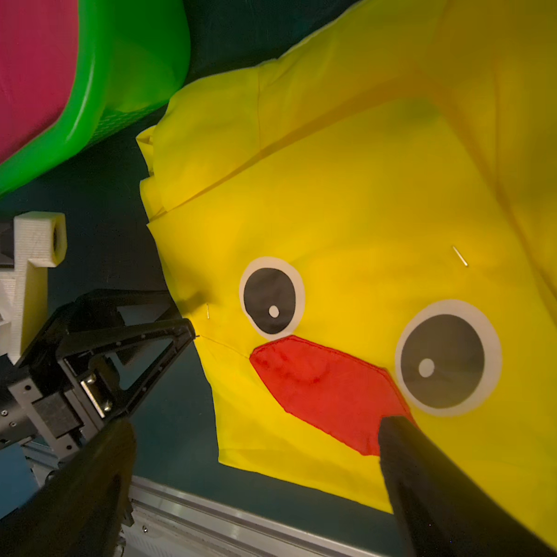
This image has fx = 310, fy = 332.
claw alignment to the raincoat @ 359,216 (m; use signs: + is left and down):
-0.057, -0.038
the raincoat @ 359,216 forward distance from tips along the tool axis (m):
0.096
